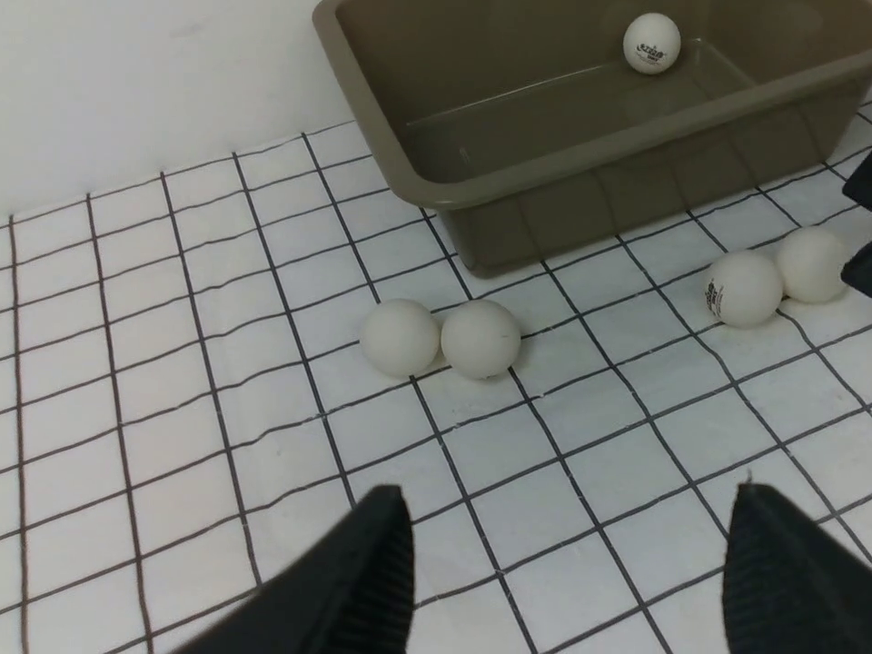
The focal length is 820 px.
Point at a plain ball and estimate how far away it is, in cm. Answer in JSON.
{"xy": [480, 330], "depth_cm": 40.6}
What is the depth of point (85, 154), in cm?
53.0
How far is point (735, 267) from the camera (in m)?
0.42
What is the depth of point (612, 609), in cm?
34.4
